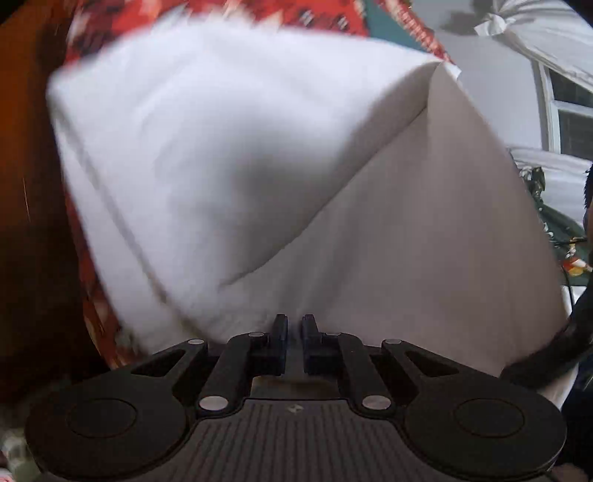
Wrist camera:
Find the depth of the spot at pixel (420, 423). Roughly is fine. 48mm.
What is the true 3D distance from the spot at pixel (220, 404) to the spot at pixel (221, 454)? Roughly is fine. 16mm.
For this image, determine the depth of the spot at pixel (378, 32). Roughly is fine. 260mm.
Could you estimate how far the spot at pixel (320, 365) is from the camera? Roughly is fine. 93mm.
How far back from the lens is the spot at pixel (220, 404)? Roughly is fine. 58mm.
the depth at the spot at pixel (221, 454)? Roughly is fine. 43mm.
How far is the spot at pixel (457, 61) from where the picture was taken? Roughly is fine. 1138mm.
